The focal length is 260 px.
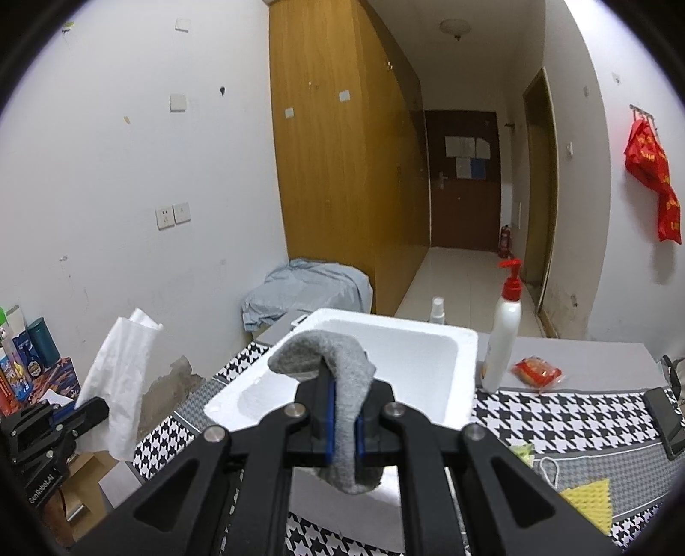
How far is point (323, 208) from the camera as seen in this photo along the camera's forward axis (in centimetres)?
145.8

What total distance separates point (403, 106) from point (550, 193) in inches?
63.63

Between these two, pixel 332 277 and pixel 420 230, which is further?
pixel 420 230

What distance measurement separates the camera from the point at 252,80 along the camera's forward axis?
109.5cm

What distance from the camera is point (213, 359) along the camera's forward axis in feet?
3.931

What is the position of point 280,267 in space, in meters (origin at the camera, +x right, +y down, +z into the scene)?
(-0.403, -0.150, 1.645)

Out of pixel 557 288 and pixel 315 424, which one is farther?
pixel 557 288

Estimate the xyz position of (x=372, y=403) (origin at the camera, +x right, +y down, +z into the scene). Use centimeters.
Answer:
(1.0, 3.8, 8.2)

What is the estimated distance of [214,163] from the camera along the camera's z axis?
41.44 inches

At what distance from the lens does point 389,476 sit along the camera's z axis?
4.32 inches

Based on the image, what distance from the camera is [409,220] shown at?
230.2 cm

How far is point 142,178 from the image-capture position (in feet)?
2.413

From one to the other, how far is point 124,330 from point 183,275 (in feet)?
3.401

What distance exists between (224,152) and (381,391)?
4.511 ft

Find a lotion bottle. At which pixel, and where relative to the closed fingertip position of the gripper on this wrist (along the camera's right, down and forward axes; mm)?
(503, 342), offset (215, 33, 172)

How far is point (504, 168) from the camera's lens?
2.819m

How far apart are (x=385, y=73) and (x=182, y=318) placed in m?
2.022

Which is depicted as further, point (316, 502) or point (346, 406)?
point (316, 502)

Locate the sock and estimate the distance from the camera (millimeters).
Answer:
[338, 372], 91 millimeters

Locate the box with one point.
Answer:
(465,368)
